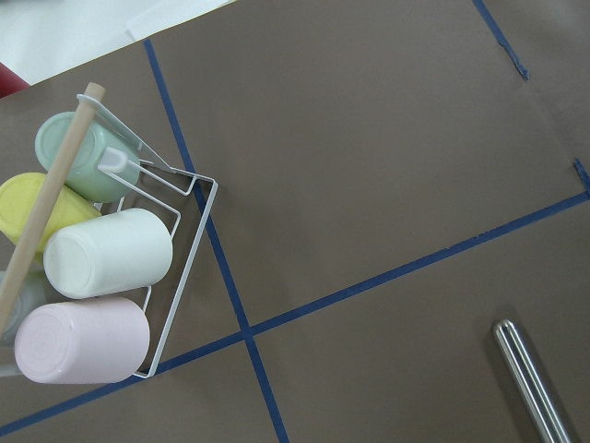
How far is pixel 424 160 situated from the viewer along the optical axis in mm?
484

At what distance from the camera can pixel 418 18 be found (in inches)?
20.71

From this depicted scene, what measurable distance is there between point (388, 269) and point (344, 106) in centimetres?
19.9

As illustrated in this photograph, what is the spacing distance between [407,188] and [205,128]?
0.25 meters

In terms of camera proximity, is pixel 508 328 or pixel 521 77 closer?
pixel 508 328

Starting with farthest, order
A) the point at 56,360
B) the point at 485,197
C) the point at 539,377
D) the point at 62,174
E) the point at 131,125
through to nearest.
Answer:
the point at 131,125
the point at 485,197
the point at 539,377
the point at 62,174
the point at 56,360

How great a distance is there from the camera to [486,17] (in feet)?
1.70

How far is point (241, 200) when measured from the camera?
19.51 inches

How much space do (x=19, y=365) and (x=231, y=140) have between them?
31.2cm

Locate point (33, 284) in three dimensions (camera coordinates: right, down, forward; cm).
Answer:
(-21.4, 5.0, 35.0)

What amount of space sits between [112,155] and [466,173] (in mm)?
361

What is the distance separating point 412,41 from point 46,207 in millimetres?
436

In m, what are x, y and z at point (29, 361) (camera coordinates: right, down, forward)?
(-0.197, 0.101, 0.316)

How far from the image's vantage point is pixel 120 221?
367mm

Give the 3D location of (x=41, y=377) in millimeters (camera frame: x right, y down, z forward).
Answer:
(-185, 112, 312)

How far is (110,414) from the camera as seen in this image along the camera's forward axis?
0.46 m

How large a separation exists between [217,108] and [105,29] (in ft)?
1.06

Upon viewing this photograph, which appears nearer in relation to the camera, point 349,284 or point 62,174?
point 62,174

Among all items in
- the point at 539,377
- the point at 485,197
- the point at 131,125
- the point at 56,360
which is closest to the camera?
the point at 56,360

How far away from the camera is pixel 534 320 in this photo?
0.43 meters

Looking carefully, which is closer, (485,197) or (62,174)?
(62,174)

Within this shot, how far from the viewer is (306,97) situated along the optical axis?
0.52m

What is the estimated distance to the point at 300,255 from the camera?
0.47 meters
